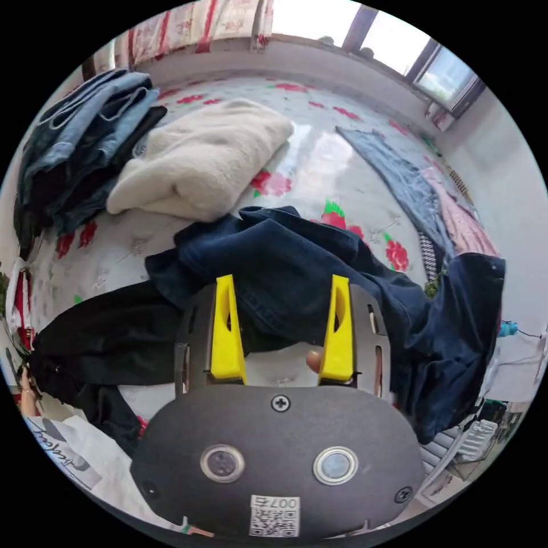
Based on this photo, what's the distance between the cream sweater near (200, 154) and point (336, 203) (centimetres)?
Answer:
28.0
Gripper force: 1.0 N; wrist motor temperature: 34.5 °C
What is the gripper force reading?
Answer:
The gripper force reading is 1.0 N.
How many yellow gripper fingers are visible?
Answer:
Two
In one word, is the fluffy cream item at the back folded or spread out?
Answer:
Folded
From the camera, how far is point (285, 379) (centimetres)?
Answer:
22.4
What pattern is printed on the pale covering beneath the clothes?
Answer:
Red flowers
